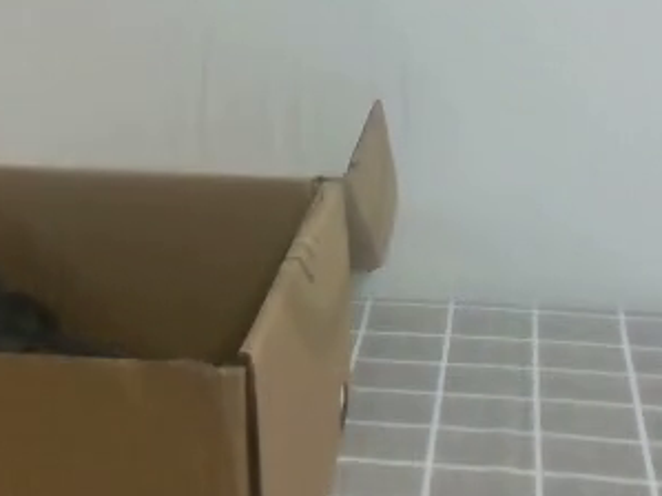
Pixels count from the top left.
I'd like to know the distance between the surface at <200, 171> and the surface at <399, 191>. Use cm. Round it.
About 12 cm.
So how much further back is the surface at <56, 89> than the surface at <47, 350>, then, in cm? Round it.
Around 23 cm, I think.
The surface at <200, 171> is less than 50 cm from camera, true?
no
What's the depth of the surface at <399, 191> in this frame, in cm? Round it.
It's 78 cm away.
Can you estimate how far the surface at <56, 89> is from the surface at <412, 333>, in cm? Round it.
26 cm
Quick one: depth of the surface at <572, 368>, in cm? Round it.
Somewhere near 71 cm.
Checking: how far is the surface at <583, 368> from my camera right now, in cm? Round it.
71 cm, roughly.
